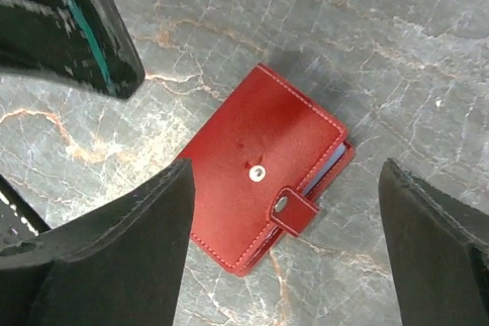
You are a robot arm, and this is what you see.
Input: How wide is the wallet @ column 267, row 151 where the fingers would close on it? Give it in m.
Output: 0.102 meters
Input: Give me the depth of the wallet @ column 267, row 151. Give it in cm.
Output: 25.0 centimeters
